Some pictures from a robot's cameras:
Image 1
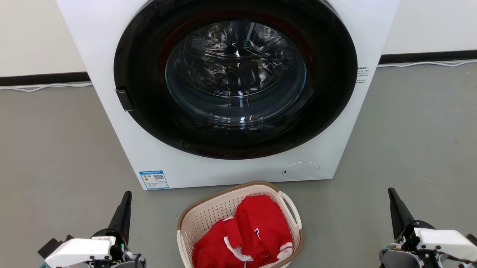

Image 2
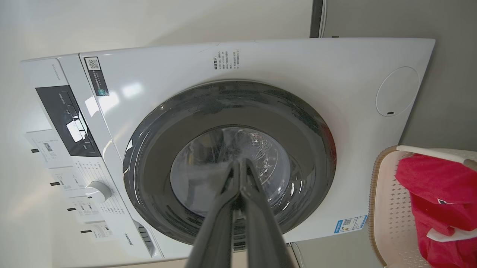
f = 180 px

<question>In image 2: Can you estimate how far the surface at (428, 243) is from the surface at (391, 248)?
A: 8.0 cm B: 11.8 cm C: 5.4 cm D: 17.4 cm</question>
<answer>A</answer>
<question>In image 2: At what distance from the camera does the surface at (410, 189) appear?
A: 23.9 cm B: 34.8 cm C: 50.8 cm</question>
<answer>B</answer>
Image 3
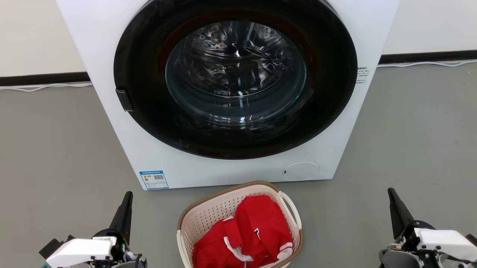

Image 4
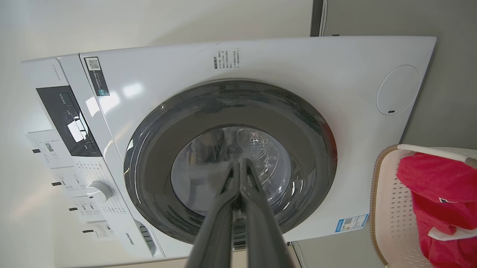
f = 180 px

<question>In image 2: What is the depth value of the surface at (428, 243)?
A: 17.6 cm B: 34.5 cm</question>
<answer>B</answer>
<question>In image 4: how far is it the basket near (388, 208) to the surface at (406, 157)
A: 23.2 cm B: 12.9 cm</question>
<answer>B</answer>
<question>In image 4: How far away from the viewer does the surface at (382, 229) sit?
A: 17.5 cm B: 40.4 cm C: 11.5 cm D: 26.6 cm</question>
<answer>B</answer>
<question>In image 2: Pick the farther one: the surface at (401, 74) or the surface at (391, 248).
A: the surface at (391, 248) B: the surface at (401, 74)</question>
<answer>A</answer>
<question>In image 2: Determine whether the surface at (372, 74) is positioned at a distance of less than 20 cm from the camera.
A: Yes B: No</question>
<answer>B</answer>
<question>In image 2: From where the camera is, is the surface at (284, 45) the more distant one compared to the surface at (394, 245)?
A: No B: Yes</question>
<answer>A</answer>
